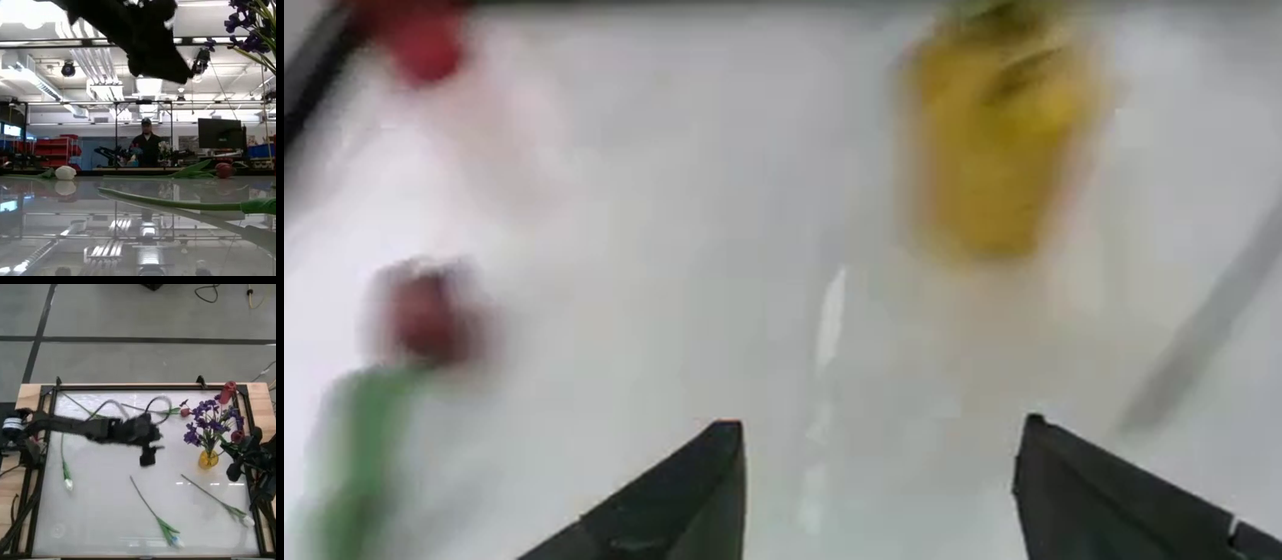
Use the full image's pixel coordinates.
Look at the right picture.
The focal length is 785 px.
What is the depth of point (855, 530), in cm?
27.0
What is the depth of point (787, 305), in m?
0.323
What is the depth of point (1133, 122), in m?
0.356
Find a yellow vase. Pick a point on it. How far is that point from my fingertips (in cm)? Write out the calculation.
Where the fingertips would meet: pixel (885, 455), depth ≈ 11.0 cm
Yellow vase: pixel (1003, 107), depth ≈ 26.7 cm
Forward = object depth - fingertip depth = 26.7 - 11.0 = 15.7 cm
Right of the fingertips ≈ 5.5 cm
Down from the fingertips ≈ -9.1 cm
Total distance = sqrt(forward^2 + right^2 + down^2) = sqrt(15.7^2 + 5.5^2 + (-9.1)^2) = 19.0 cm
